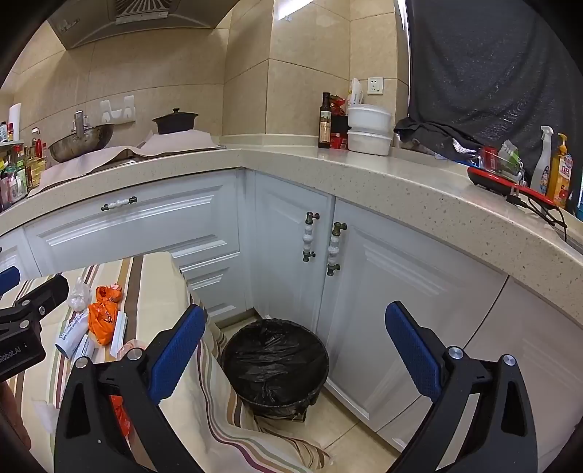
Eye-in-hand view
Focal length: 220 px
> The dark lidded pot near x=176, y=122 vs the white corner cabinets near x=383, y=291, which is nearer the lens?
white corner cabinets
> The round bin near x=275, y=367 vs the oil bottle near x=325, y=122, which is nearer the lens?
round bin
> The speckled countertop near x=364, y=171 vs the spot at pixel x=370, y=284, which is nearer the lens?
speckled countertop near x=364, y=171
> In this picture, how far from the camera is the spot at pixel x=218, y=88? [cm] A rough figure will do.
96
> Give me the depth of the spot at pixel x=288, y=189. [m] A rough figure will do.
0.54
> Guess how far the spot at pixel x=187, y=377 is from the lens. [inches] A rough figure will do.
9
